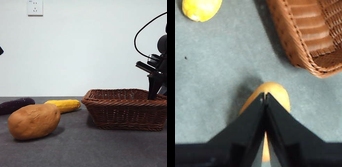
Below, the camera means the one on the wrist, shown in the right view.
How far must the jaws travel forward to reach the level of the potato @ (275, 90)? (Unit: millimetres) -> about 128 mm
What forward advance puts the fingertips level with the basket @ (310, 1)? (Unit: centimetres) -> about 34.9 cm
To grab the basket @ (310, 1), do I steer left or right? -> right
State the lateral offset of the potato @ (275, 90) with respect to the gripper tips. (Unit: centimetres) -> right 1.3 cm
